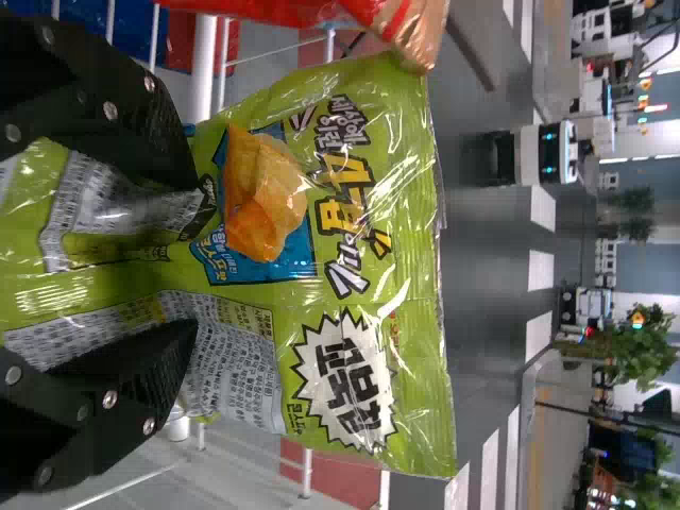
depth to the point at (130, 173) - 15.1 cm.
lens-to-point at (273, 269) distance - 14.4 cm.
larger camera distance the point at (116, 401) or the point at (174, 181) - The point at (174, 181).
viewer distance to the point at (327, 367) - 14.7 cm.
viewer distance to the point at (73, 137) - 12.7 cm.
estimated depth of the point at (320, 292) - 14.6 cm.
